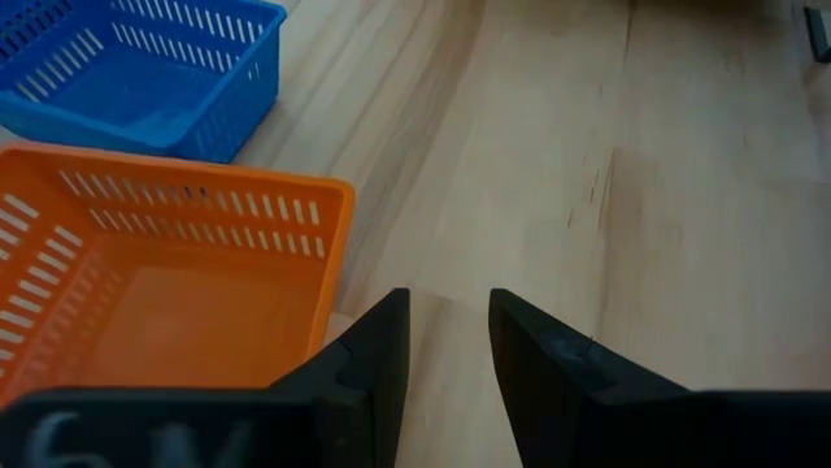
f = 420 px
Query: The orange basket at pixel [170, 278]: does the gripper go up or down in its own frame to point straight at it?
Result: Down.
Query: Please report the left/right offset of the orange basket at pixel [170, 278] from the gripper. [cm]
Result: 13.4 cm left.
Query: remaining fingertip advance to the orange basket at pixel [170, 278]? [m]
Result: 0.092 m.
